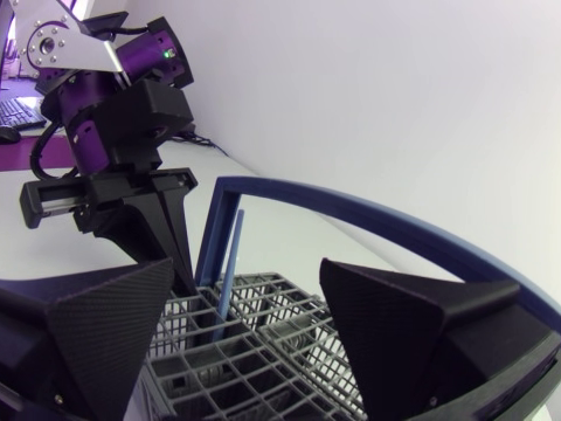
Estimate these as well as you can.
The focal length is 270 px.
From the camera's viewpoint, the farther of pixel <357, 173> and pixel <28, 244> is pixel <357, 173>.
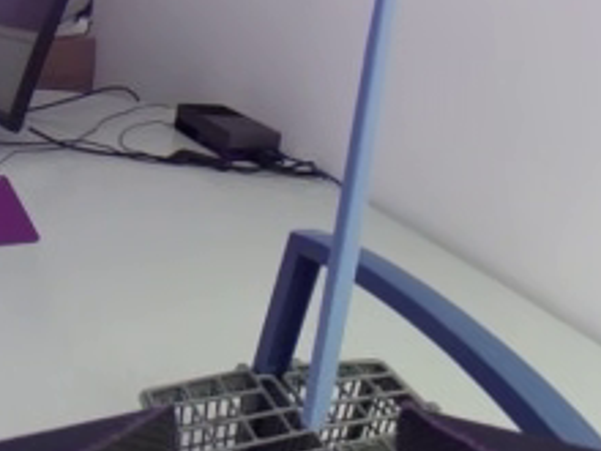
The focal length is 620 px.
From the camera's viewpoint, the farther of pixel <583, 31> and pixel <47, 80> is pixel <47, 80>.
